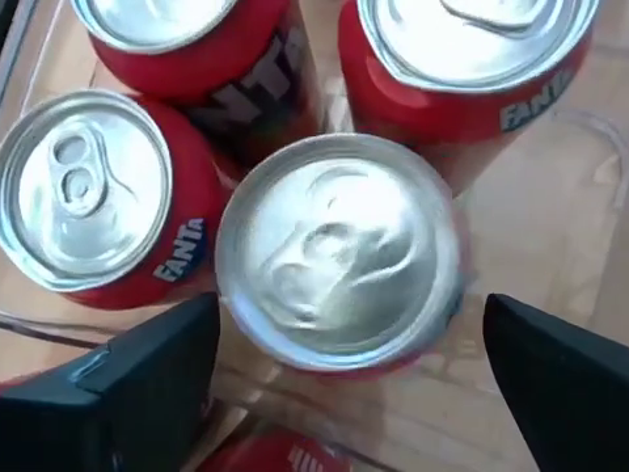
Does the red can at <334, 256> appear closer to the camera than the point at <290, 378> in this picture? yes
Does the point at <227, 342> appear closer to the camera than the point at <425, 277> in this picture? no
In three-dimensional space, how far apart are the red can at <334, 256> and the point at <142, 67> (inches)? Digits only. 3.0
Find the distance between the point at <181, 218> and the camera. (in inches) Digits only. 4.3
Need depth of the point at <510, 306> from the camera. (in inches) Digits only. 3.8
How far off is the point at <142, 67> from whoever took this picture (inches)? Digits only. 4.5
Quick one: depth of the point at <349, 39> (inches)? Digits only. 4.4
